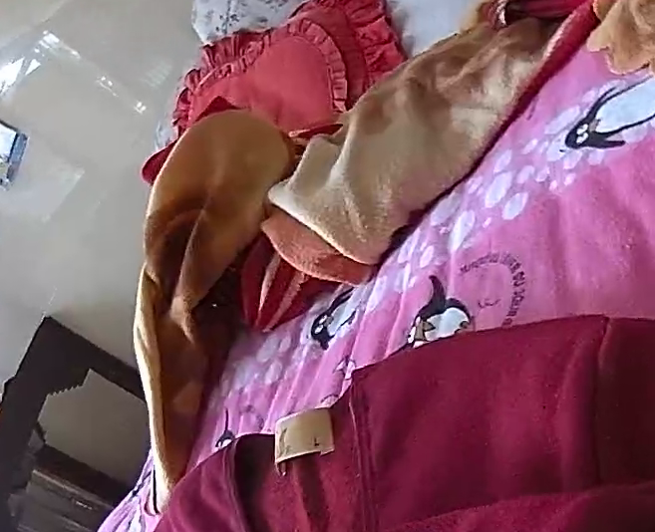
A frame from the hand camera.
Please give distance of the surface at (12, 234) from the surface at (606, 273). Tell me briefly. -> Around 5.9 feet, point to point.
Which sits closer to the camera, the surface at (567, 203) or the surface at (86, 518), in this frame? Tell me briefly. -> Going with the surface at (567, 203).
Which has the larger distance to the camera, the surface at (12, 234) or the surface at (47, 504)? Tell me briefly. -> Probably the surface at (47, 504).
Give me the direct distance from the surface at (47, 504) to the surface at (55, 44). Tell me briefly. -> The distance is about 6.1 feet.
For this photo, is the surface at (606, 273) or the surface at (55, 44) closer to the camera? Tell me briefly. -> The surface at (606, 273) is in front.
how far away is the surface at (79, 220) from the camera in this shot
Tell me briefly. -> It's roughly 5.2 feet from the lens.
